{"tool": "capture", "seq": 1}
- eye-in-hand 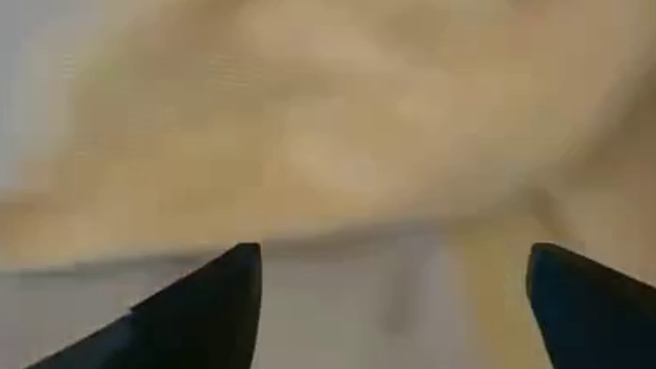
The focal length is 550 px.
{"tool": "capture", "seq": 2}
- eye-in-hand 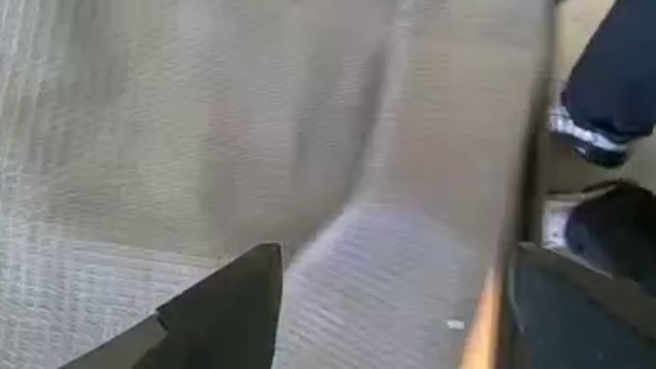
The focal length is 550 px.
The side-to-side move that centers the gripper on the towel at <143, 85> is 8.2 centimeters left.
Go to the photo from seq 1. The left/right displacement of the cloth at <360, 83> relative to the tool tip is 0.4 centimeters left.
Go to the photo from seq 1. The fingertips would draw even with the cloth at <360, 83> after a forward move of 17.9 centimeters.
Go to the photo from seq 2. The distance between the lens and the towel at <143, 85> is 19.0 centimeters.
